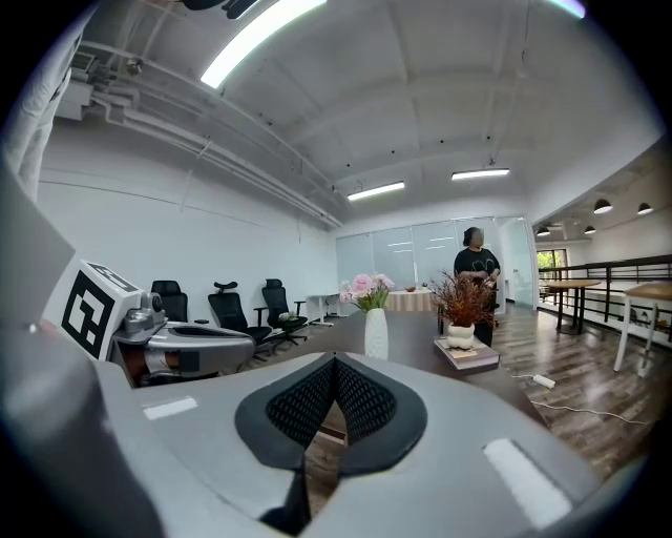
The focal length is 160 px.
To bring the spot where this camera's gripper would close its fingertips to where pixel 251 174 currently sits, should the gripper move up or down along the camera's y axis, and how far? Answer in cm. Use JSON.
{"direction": "up", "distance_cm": 149.2}

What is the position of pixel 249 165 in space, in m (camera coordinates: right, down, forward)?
(-1.226, -1.498, 1.823)

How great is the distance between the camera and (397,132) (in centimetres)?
231.2

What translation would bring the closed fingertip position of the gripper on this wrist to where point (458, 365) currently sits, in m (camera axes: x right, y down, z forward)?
(0.372, 0.227, 0.257)

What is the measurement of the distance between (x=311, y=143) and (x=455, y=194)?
11.734 feet

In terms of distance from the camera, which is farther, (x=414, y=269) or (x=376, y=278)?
(x=414, y=269)

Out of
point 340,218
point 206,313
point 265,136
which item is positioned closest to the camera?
point 206,313

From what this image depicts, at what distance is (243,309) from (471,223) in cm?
506.2

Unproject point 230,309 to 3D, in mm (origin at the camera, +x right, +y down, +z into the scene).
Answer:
(-1450, 519, 1906)

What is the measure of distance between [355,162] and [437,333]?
3.756m

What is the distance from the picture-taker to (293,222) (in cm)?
343.8

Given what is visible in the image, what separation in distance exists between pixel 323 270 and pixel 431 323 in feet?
11.622

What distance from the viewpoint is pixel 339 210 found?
466.3 cm

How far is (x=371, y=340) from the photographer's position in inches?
17.61

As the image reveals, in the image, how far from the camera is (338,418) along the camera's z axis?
0.285 m

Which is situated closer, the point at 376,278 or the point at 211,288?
the point at 376,278

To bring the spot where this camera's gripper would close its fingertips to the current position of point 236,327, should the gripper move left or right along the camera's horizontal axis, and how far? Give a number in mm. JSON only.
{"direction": "left", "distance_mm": 1314}

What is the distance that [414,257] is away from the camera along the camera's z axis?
364.4 centimetres

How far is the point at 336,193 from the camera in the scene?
13.466ft

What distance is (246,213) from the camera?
2417 mm

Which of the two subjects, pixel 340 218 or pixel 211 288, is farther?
pixel 340 218

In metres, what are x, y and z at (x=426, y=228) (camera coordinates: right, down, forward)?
(2.233, -1.063, 3.526)

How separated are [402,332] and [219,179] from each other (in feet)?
10.161

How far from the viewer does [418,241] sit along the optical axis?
361.2 cm

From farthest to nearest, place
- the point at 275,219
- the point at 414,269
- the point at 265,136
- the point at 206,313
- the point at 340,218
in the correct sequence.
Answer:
1. the point at 340,218
2. the point at 414,269
3. the point at 275,219
4. the point at 265,136
5. the point at 206,313

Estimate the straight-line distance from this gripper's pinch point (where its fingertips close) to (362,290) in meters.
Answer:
0.366

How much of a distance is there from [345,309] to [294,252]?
2.182m
